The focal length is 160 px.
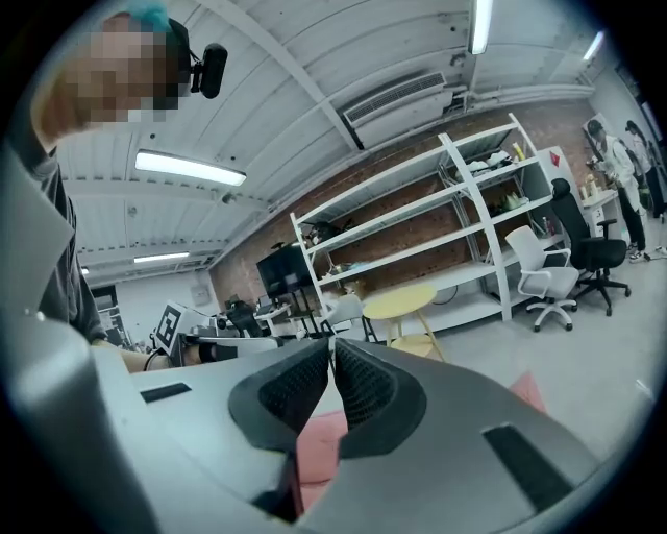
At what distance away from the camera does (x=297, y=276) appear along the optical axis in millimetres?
2289

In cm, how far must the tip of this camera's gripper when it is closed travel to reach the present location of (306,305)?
248.1

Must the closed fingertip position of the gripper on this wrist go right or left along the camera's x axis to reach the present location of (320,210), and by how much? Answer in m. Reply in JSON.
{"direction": "left", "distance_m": 0.158}

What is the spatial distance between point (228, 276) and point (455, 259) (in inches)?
197.74

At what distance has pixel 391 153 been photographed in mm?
1903

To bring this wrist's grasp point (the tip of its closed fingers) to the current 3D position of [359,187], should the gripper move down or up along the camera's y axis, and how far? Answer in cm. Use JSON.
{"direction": "up", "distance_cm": 86.2}

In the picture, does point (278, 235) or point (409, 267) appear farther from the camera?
point (278, 235)

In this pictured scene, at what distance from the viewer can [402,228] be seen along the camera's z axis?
78.21 inches

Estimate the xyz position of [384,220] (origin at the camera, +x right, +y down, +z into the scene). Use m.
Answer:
(0.493, -0.429, 1.503)

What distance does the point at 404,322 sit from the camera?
1727 mm

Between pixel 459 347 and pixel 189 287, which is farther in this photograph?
pixel 189 287

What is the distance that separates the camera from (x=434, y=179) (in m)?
1.718

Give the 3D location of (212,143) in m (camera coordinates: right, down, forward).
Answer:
(-1.326, -1.302, 1.194)

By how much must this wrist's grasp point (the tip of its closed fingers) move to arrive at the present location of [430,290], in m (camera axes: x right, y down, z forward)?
(0.712, 0.144, 0.935)

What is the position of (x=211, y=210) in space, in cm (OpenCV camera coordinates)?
(-193.2, -83.6, 202.7)

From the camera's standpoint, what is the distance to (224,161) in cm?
151.7

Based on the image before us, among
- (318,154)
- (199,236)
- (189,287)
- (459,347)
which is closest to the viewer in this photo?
(459,347)

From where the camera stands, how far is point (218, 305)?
14.613ft

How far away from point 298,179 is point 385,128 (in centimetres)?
167.1

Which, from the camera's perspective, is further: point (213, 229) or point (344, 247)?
point (213, 229)

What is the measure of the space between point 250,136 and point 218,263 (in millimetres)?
4007

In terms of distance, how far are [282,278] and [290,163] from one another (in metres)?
1.805

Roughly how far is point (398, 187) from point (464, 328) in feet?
6.136

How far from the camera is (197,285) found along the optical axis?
4.039 metres

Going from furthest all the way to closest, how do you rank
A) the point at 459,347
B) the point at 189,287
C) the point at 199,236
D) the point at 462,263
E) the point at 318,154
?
1. the point at 189,287
2. the point at 199,236
3. the point at 318,154
4. the point at 462,263
5. the point at 459,347

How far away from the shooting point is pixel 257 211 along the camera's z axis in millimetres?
2956

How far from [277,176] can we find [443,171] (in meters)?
2.442
